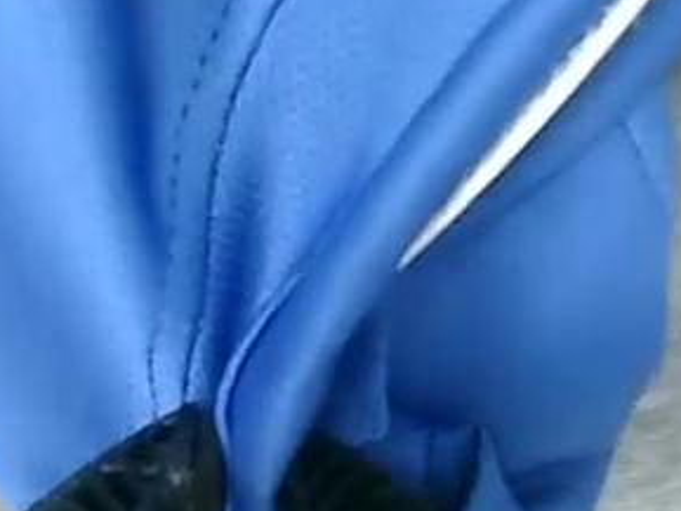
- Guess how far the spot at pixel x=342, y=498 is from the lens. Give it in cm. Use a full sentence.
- Along the camera's viewing axis, the spot at pixel x=342, y=498 is 11.8 centimetres out.
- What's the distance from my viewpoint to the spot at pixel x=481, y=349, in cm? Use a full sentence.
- The spot at pixel x=481, y=349 sits 14.9 centimetres from the camera.
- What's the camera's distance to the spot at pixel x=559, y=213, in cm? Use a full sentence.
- From the viewpoint of this photo, the spot at pixel x=559, y=213 is 14.1 centimetres away.
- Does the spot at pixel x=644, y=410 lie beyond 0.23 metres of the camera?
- no
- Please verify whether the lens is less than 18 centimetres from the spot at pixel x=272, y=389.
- yes
